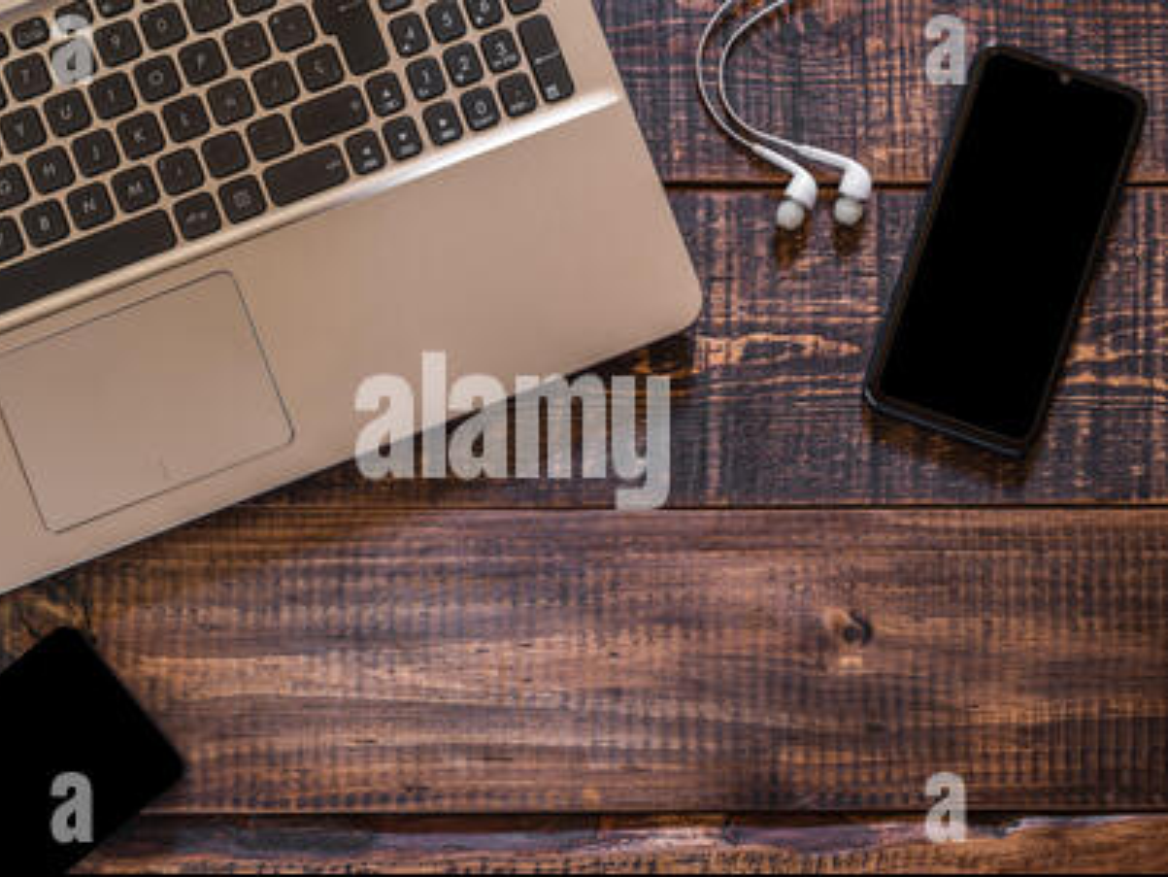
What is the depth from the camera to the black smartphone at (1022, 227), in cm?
62.9
